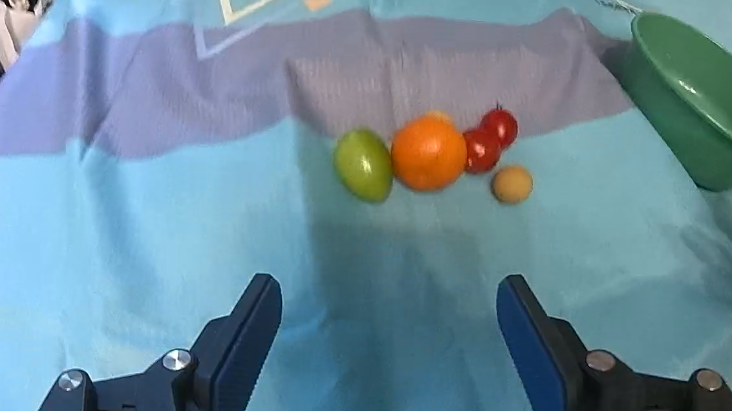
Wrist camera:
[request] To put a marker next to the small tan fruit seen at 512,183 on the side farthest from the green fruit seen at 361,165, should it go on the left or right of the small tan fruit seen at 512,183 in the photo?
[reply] right
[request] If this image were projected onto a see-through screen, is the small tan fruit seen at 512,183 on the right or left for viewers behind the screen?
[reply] left
